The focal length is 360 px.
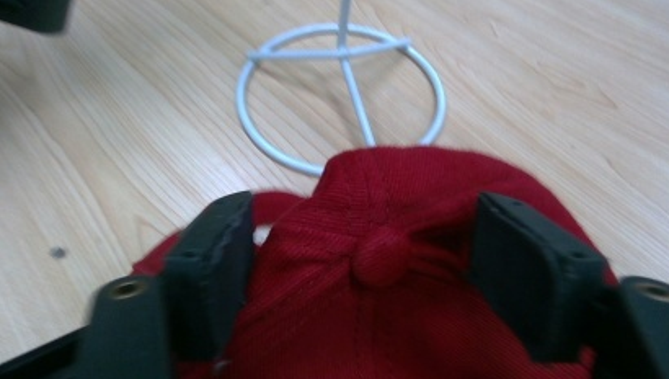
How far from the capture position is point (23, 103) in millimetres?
219

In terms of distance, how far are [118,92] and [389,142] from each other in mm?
178

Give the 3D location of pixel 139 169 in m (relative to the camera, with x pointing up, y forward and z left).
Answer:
(0.011, 0.199, 0.110)

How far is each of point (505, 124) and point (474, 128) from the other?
0.022 meters

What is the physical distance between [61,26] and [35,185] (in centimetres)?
8.4

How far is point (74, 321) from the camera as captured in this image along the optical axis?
15.6cm

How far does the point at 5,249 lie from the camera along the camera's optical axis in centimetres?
17.1

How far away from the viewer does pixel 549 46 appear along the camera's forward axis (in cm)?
27.7

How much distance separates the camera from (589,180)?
212 mm

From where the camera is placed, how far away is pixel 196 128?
0.712 feet

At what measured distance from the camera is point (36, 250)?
172 mm

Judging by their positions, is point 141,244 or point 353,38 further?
point 353,38

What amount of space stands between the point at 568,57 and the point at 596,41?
3.7 cm

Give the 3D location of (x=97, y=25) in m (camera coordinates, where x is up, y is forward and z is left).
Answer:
(0.123, 0.263, 0.177)

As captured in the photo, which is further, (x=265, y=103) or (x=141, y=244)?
(x=265, y=103)

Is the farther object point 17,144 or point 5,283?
point 17,144

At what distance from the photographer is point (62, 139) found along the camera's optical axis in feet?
0.679
